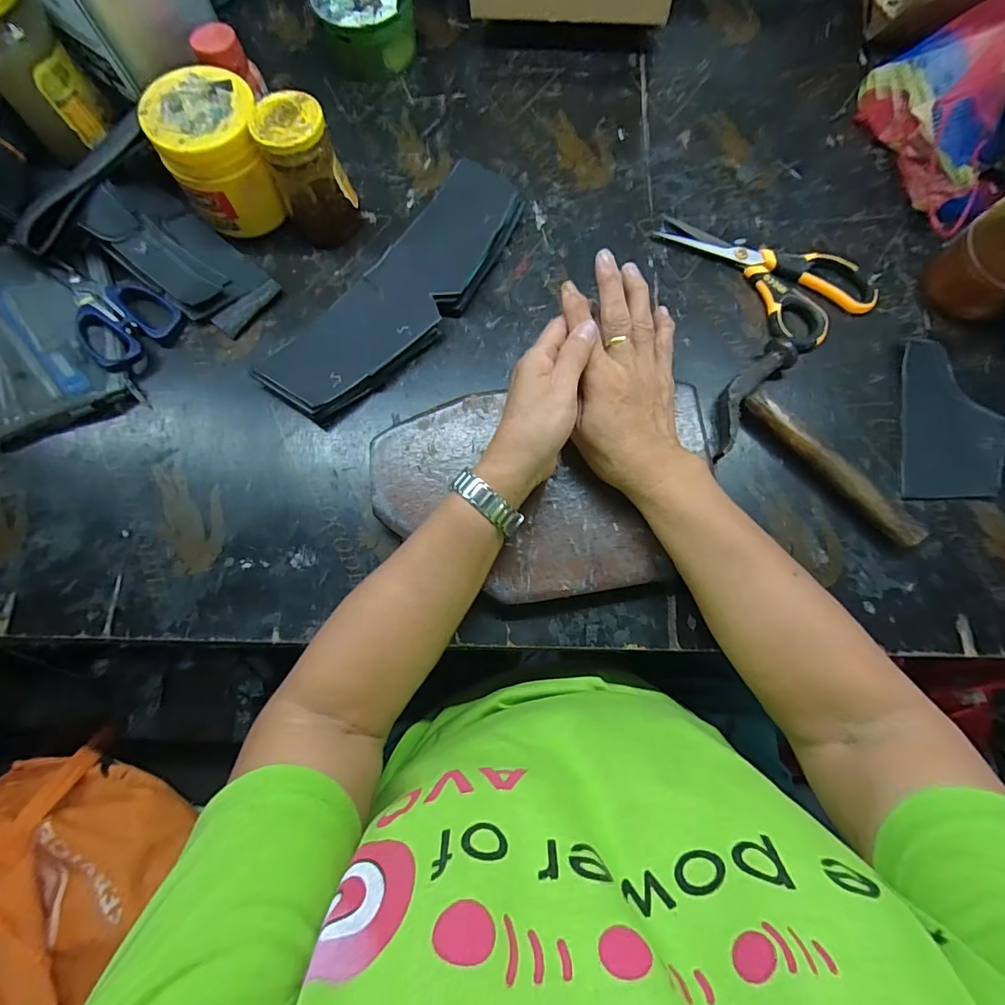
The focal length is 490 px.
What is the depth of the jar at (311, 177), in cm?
43.9
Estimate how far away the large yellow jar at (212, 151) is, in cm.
44.3
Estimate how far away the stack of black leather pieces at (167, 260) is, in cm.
45.3
